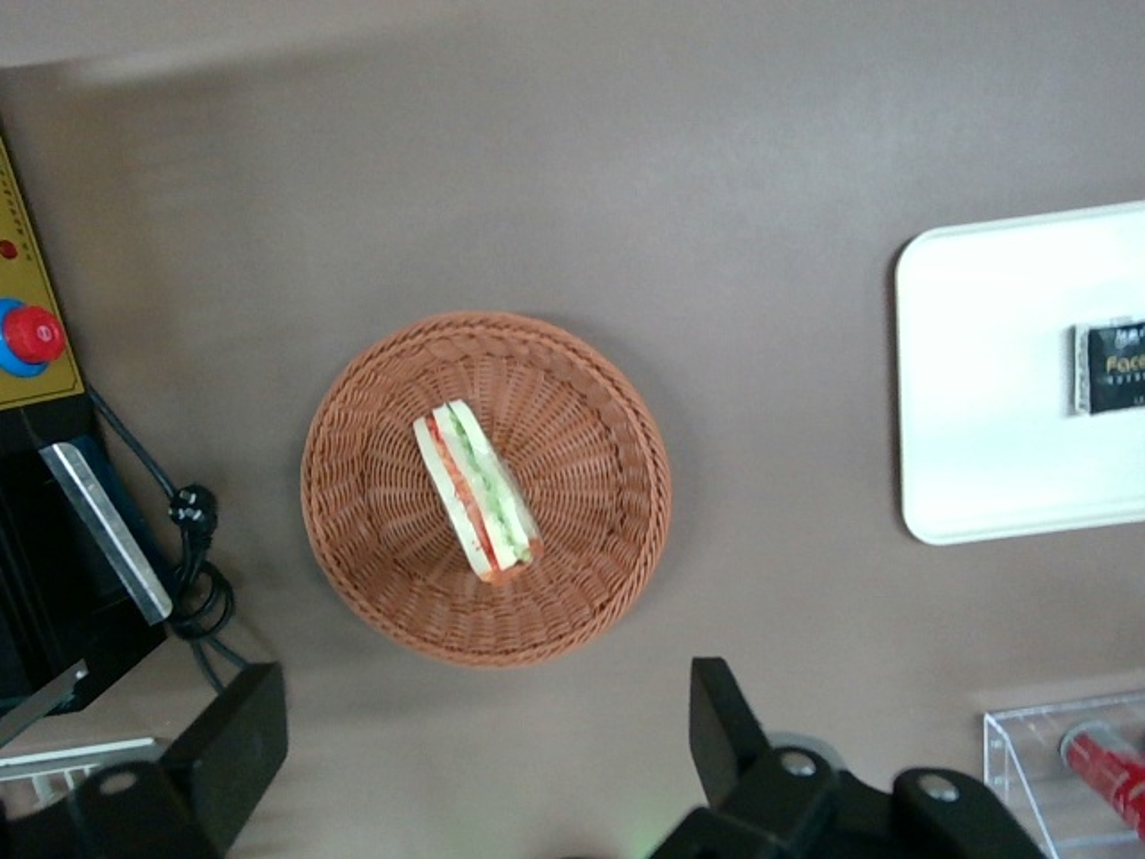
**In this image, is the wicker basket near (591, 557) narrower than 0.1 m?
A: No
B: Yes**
A

